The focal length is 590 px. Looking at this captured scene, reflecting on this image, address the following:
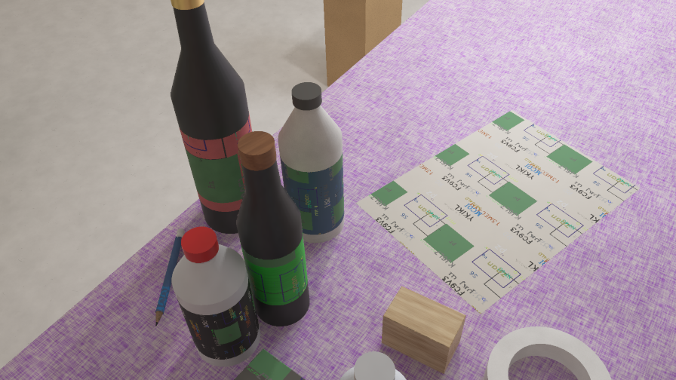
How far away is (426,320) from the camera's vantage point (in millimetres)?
564

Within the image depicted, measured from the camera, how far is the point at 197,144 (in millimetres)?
614

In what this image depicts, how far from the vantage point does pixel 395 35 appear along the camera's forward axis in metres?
1.021

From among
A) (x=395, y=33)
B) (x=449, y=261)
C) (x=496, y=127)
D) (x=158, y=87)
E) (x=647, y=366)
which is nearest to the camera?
(x=647, y=366)

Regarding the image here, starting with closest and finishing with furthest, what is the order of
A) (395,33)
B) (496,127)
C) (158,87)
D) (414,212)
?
(414,212)
(496,127)
(395,33)
(158,87)

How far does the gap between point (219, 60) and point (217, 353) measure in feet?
0.940

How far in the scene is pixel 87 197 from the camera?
5.481ft

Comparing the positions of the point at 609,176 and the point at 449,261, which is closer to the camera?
the point at 449,261

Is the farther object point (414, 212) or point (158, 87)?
point (158, 87)

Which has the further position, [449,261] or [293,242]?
[449,261]

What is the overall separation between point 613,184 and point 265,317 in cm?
47.5

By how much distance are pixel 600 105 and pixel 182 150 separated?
127.4 cm

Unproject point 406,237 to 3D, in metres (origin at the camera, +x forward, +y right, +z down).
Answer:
(0.703, 0.082, 0.056)

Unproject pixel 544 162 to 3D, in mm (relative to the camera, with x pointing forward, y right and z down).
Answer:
(788, 277, -37)

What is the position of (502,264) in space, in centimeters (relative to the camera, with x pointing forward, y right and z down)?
(67.2, 18.8, 8.5)

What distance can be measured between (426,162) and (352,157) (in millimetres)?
100

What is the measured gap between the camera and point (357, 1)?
1715mm

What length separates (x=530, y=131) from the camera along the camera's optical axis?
833 millimetres

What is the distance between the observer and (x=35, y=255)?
1529mm

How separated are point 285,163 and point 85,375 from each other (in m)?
0.293

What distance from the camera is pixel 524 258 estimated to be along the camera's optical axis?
2.218ft

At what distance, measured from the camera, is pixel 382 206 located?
29.12 inches

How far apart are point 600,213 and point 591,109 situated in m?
0.212
